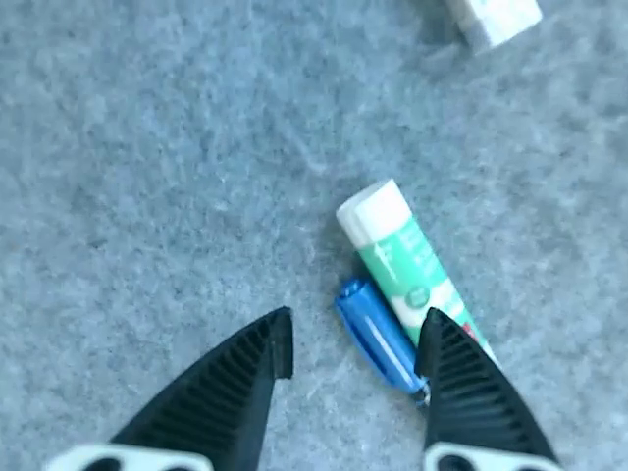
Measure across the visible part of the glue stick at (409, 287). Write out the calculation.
Real size ≈ 1.9 cm
Endpoints: (388, 300), (443, 268)
Size in the image = sqrt((443 - 388)^2 + (300 - 268)^2) = 64 px
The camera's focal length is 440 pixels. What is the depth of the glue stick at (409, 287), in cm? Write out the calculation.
Depth = focal length * real size / size in the image = 440 * 1.9 / 64 = 13.1 cm
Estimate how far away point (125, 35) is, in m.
0.13
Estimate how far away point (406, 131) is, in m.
0.14
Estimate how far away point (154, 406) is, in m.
0.09
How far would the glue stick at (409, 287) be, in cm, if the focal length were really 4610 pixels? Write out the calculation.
Depth = focal length * real size / size in the image = 4610 * 1.9 / 64 = 136.9 cm
